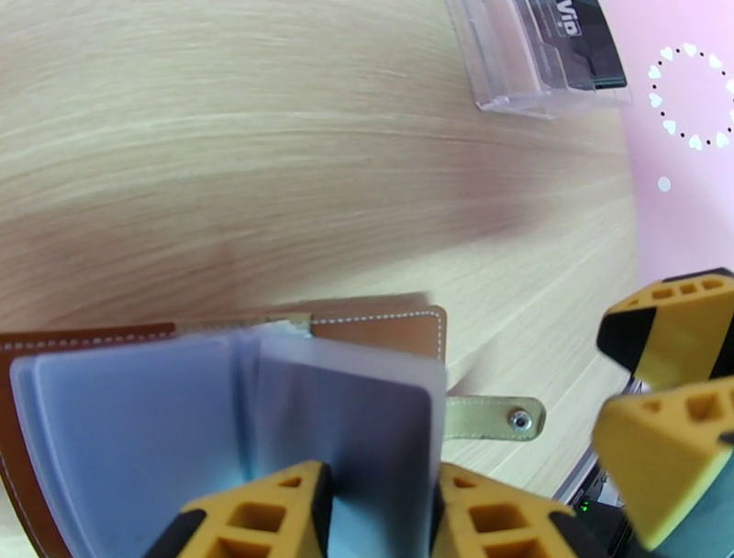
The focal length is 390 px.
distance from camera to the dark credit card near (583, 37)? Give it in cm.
15.7 cm.
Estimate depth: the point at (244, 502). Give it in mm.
67 mm from the camera.
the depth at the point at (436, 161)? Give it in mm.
Maybe 154 mm.
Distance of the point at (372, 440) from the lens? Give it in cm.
The camera is 8.1 cm from the point at (372, 440).
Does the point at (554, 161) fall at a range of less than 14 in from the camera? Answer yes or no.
yes
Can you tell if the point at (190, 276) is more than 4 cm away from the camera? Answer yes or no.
yes
